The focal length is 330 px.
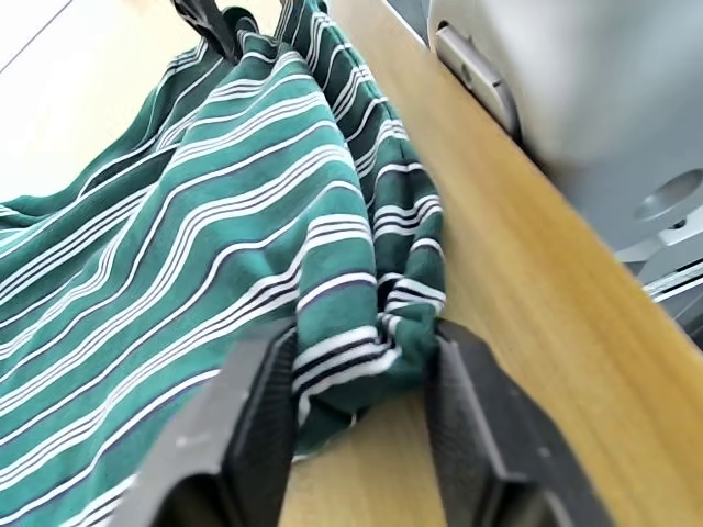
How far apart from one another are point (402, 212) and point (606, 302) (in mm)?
57

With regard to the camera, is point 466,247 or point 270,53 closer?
point 466,247

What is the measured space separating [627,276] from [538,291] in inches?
0.80

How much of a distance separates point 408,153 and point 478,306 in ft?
0.17

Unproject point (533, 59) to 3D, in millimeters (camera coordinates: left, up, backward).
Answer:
(-50, 65, -95)

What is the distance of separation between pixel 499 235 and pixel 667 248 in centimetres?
11.8

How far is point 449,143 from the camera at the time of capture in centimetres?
12.6

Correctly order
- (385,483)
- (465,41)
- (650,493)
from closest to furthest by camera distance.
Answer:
(650,493) < (385,483) < (465,41)

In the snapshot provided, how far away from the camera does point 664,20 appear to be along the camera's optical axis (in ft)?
0.25

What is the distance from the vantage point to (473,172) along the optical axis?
4.58 inches

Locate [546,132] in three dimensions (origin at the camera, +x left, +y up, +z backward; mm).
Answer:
(-59, 48, -105)

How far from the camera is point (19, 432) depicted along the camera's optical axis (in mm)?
122

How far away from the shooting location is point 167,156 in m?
0.17

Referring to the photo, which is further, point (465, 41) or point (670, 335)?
point (465, 41)

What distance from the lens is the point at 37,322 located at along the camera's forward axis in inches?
6.13

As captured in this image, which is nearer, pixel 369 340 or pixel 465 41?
pixel 369 340

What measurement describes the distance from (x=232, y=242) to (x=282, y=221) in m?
0.02

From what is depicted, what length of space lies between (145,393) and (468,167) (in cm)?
13.0

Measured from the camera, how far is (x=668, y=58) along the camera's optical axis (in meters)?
0.08

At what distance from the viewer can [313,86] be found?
128mm

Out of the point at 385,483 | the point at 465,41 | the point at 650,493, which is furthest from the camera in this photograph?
the point at 465,41

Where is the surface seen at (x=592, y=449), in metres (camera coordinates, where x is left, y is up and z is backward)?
(-0.053, -0.037, -0.075)

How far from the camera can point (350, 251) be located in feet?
0.28
